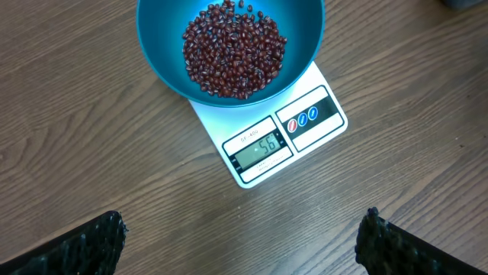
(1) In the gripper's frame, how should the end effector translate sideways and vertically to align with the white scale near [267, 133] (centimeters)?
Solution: right: 2.6 cm and down: 5.1 cm
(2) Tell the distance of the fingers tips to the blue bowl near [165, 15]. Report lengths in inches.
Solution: 9.3 in
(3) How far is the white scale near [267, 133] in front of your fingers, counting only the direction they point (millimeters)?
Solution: 193 mm
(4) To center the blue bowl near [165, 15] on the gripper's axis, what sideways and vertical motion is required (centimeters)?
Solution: left: 8.1 cm and up: 7.3 cm
